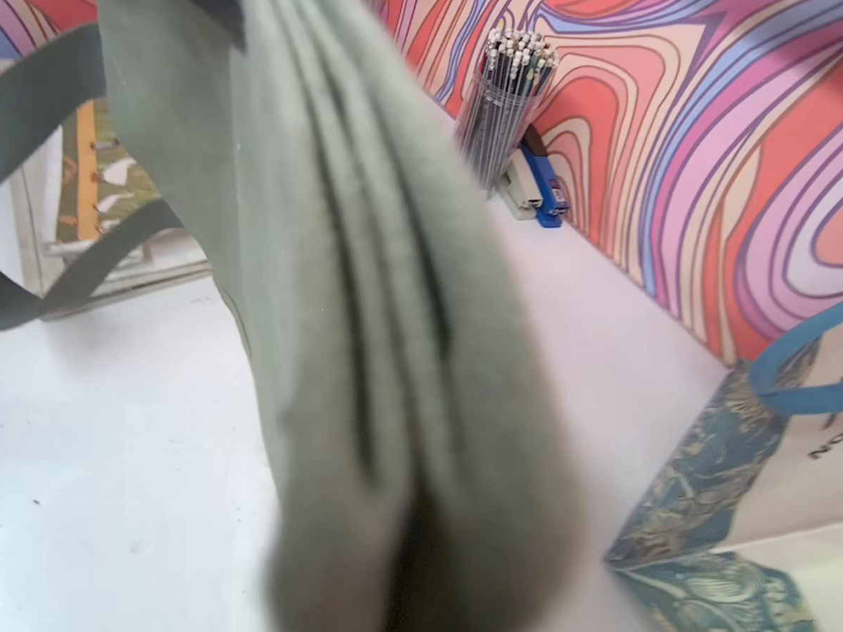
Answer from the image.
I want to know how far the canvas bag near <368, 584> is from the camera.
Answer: 72 mm
